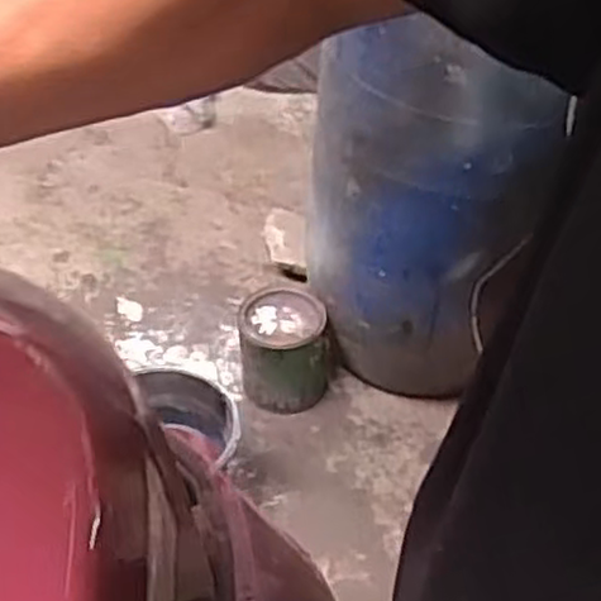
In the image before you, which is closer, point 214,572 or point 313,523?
point 214,572

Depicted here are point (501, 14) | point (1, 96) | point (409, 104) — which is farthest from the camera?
point (409, 104)

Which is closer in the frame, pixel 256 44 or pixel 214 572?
pixel 256 44

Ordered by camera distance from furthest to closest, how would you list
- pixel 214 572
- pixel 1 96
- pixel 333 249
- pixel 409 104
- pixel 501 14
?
pixel 333 249 > pixel 409 104 > pixel 214 572 > pixel 1 96 > pixel 501 14

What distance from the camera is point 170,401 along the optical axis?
1.514 meters

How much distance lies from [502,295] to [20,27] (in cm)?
109.7

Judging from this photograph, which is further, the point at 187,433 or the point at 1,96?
the point at 187,433

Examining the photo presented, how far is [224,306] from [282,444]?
1.227ft

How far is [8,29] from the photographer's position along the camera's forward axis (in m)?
0.367

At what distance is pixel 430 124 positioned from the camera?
4.048ft

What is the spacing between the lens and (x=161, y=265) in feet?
6.455

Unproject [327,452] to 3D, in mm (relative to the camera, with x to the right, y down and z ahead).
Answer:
(49, 278, 1629)

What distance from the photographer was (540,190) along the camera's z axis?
1.279 meters

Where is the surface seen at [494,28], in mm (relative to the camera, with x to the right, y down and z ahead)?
(67, -93, 321)

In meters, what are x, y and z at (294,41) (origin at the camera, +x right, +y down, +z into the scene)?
(-0.003, -0.116, 0.418)

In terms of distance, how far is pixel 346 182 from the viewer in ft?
4.541

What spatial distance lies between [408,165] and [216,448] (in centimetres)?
57.7

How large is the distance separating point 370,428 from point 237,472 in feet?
0.851

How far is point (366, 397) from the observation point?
1.693m

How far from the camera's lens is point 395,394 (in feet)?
5.512

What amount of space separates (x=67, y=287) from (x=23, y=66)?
5.291 ft

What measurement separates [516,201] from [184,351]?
0.778 m

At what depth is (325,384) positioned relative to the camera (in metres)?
1.648
